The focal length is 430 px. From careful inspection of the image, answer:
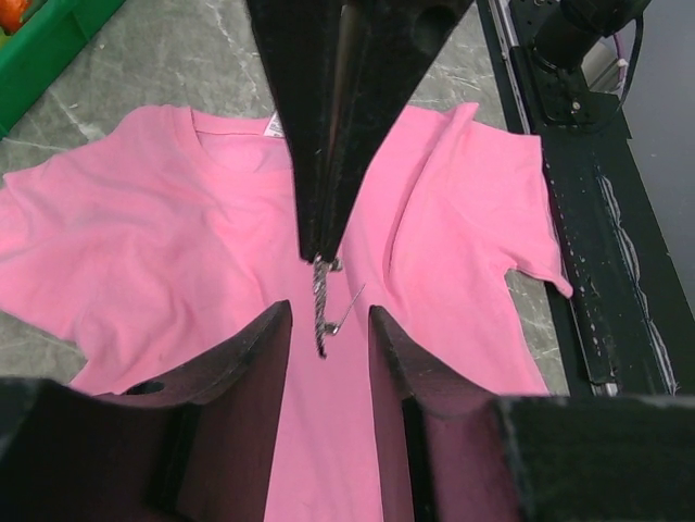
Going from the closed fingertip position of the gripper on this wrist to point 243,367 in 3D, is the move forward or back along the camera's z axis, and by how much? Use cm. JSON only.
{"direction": "back", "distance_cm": 6.1}

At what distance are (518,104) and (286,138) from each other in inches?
18.83

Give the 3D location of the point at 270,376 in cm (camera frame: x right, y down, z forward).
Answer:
(-2.0, 3.0, 11.4)

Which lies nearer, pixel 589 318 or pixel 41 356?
pixel 41 356

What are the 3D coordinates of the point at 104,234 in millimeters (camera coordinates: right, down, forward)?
(-204, -25, 358)

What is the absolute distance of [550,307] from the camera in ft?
1.355

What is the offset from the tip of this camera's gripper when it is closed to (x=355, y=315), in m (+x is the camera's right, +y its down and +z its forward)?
(0.014, 0.027, 0.220)

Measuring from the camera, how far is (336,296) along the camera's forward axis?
37.3 cm

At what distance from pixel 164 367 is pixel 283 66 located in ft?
0.994

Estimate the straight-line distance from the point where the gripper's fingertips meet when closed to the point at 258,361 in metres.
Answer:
0.054

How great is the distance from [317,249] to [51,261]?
1.023 ft

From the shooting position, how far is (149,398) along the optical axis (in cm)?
6.7

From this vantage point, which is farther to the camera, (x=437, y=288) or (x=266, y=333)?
(x=437, y=288)

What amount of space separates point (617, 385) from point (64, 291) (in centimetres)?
48.8

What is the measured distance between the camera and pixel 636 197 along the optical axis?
468 millimetres

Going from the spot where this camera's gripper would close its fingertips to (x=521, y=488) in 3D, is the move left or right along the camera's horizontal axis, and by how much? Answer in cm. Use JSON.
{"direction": "right", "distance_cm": 1.9}

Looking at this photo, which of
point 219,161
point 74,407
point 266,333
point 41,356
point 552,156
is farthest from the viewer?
point 552,156

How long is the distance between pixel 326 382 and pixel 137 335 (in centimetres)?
15.4

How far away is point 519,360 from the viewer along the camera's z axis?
37.2 cm

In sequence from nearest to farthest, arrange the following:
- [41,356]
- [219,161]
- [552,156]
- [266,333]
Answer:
[266,333] < [41,356] < [219,161] < [552,156]

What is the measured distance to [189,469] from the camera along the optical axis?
58mm

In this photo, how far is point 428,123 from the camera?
45.4 centimetres

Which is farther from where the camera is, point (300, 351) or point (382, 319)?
point (300, 351)

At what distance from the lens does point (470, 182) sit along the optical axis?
438 mm

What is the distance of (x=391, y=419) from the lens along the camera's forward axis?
0.080 meters

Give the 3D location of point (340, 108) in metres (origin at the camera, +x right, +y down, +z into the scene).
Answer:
(-0.001, -0.034, 0.093)

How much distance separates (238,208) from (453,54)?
324 mm
